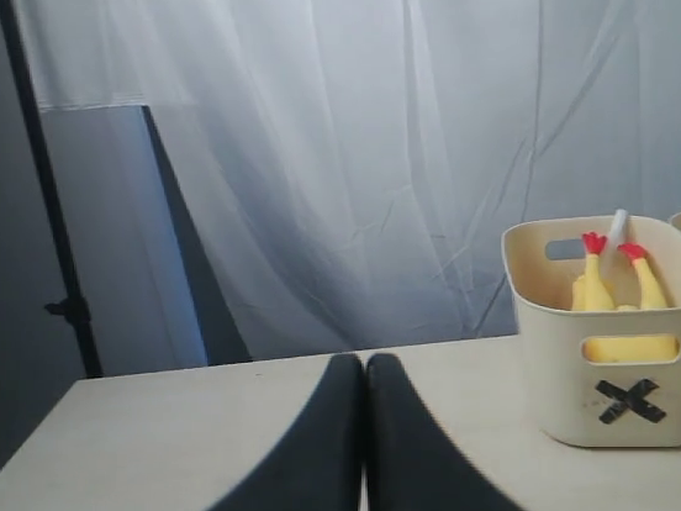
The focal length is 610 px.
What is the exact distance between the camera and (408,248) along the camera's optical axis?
2.971ft

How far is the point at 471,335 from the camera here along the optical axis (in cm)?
94.8

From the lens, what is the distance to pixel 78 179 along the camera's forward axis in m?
0.970

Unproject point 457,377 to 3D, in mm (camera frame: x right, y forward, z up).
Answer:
(133, 695, -138)

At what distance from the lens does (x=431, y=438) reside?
85mm

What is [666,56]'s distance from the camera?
2.503ft

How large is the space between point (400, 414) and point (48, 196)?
2.907 ft

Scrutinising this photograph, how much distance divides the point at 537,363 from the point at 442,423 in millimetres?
124

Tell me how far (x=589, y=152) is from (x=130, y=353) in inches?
32.32

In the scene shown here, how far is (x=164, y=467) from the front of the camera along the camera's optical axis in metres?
0.619

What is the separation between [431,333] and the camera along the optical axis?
37.87 inches

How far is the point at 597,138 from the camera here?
809 millimetres

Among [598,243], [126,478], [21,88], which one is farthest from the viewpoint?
[21,88]

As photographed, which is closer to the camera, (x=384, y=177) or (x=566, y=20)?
(x=566, y=20)

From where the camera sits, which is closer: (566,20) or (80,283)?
(566,20)

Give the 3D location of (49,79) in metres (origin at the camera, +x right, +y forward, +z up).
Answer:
(-0.419, 0.893, 0.255)

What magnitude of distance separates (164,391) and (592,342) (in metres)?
0.495

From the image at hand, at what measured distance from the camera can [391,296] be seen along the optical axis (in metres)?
0.947

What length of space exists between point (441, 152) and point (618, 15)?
276mm

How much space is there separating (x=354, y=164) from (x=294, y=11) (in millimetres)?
219

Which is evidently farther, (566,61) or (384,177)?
(384,177)

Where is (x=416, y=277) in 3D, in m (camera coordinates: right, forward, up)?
(0.116, 0.924, -0.033)

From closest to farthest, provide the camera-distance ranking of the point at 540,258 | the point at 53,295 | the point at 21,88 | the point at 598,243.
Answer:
the point at 598,243, the point at 540,258, the point at 21,88, the point at 53,295
